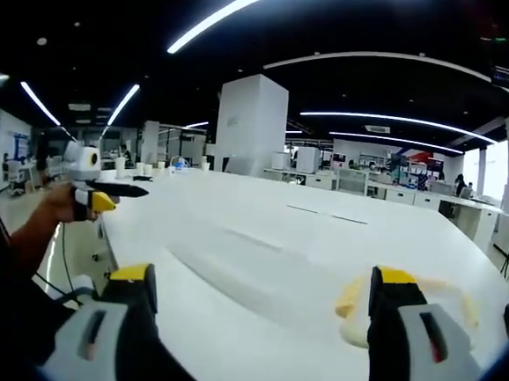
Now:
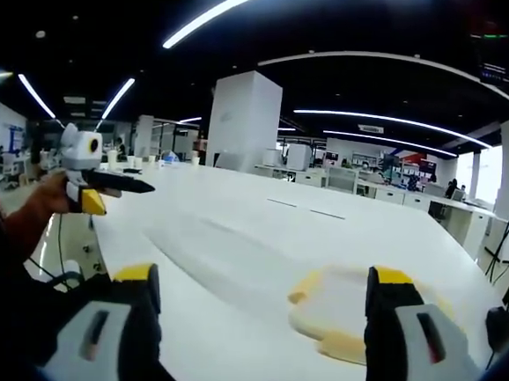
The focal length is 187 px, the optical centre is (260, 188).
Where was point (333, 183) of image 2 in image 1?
[343, 185]
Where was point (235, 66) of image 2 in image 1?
[241, 70]
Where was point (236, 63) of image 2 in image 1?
[241, 67]
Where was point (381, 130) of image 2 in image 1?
[388, 130]
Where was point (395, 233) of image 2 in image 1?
[414, 236]
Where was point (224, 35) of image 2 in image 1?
[228, 39]
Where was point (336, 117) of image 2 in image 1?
[343, 118]
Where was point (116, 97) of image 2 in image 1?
[121, 103]
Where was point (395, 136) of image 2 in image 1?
[402, 136]
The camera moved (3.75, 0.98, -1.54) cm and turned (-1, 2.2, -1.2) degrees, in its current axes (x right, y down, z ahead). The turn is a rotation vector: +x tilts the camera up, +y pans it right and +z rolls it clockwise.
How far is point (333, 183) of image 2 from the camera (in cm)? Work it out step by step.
In image 1: (343, 185)
Lens distortion: too large to triangulate
Estimated depth ≈ 238.3 cm
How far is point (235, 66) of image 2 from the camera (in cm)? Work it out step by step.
In image 1: (241, 70)
Lens distortion: too large to triangulate
Estimated depth ≈ 306.6 cm
